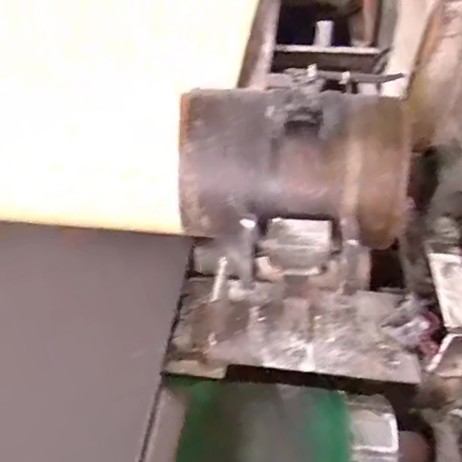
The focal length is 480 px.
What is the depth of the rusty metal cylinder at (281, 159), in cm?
67.7
